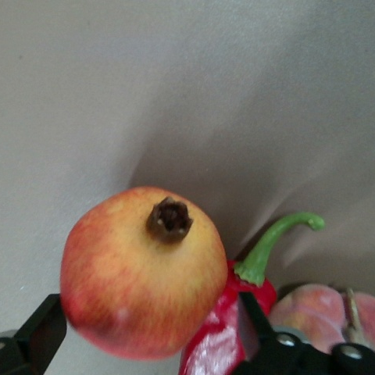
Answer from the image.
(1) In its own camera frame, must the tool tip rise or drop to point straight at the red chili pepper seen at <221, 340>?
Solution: Down
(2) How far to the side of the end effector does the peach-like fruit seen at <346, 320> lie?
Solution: 9.6 cm to the right
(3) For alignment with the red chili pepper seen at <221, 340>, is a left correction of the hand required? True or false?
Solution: False
